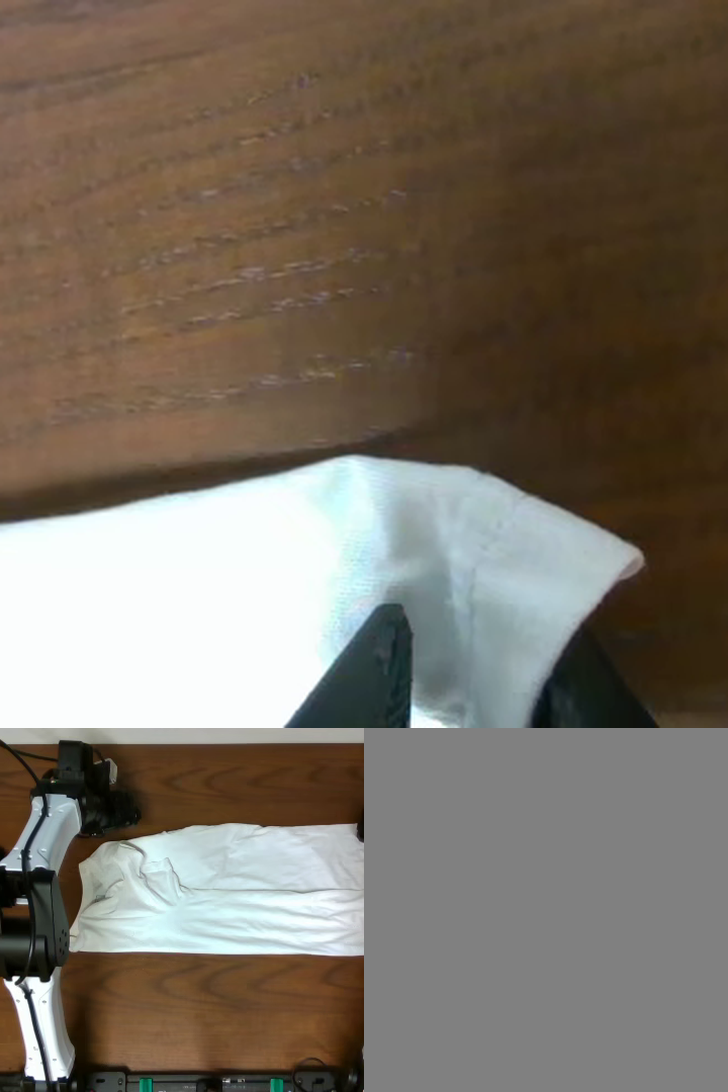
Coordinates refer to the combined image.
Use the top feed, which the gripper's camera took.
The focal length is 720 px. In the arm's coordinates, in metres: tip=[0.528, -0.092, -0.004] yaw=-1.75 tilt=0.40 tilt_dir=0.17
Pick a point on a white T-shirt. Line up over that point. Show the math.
White T-shirt: pixel (103, 647)
Spot straight below the gripper: (472, 649)
Error right in the picture: about -0.058 m
Error up in the picture: about -0.004 m
Picture right, in the arm's axes = (cos(yaw), sin(yaw)) = (cos(-1.75), sin(-1.75)) = (-0.178, -0.984)
Picture up, in the arm's axes = (-sin(yaw), cos(yaw)) = (0.984, -0.178)
Move = error right * picture right + error up * picture up = -0.058 * (-0.178, -0.984) + (-0.004) * (0.984, -0.178) = (0.006, 0.058) m
New position = tip + move = (0.528, -0.092) + (0.006, 0.058) = (0.534, -0.034) m
Length of the move = sqrt(0.006^2 + 0.058^2) = 0.058 m
Lined up to begin with (within 0.02 m)? 0.058 >= 0.02, so no
